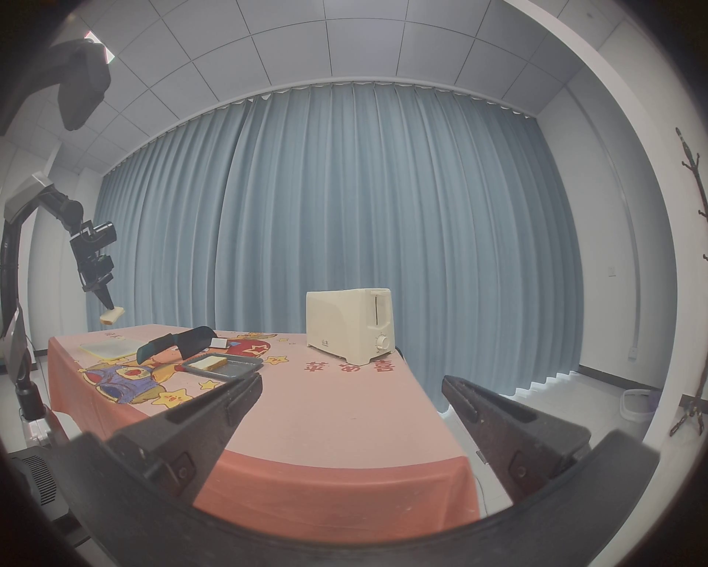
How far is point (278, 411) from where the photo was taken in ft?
0.70

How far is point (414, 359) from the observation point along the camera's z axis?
3.927 ft

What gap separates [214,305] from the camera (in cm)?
122.0

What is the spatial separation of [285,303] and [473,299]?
1.29 m

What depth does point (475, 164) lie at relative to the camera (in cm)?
125.4

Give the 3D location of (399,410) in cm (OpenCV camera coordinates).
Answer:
(6.1, 16.4, 21.6)

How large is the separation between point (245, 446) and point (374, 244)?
1.20 metres

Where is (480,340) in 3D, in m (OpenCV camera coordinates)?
(0.921, 0.404, 1.188)

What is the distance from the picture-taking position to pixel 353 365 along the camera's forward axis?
386 mm

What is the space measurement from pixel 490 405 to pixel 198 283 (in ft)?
5.62

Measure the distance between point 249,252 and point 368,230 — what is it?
85.1 cm

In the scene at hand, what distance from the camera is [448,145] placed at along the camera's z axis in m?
1.27

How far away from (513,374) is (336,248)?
1.69 m

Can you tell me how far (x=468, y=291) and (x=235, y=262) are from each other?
66.55 inches

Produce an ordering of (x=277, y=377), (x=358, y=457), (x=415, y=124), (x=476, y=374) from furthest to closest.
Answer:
(x=415, y=124) → (x=476, y=374) → (x=277, y=377) → (x=358, y=457)

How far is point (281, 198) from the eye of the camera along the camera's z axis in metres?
1.26

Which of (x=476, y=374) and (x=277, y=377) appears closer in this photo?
(x=277, y=377)

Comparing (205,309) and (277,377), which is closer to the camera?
(277,377)

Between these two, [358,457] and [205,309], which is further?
[205,309]

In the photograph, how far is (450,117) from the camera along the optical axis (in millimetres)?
1293

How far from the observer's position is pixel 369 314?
1.323ft

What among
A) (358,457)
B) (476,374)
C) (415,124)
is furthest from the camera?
(415,124)

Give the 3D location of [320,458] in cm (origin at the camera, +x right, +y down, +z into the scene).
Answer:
(-2.9, 16.3, 13.9)
